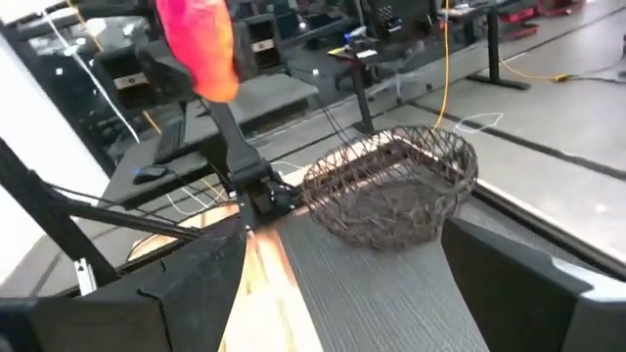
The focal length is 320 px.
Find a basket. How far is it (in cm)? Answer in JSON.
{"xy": [392, 182], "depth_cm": 70.6}
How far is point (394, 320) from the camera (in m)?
0.43
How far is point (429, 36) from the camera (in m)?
2.31
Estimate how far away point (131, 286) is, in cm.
6.1
